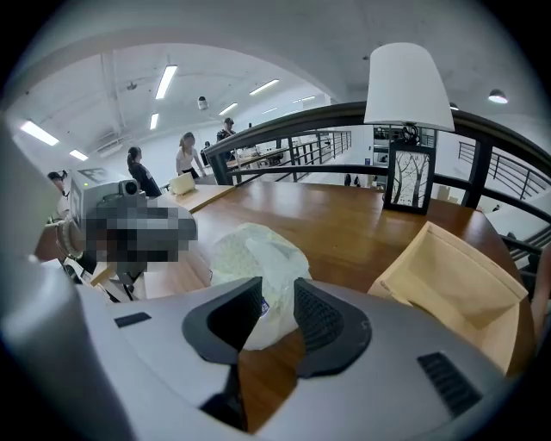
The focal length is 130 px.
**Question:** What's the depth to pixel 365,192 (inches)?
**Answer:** Estimated at 14 in.

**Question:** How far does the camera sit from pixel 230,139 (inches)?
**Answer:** Approximately 28 in.

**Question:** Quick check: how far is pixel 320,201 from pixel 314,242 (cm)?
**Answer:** Looks like 17 cm.

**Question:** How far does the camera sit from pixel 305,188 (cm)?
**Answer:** Close to 46 cm.

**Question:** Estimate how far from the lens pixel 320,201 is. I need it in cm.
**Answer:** Around 36 cm.

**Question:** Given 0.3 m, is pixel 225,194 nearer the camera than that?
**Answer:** No.

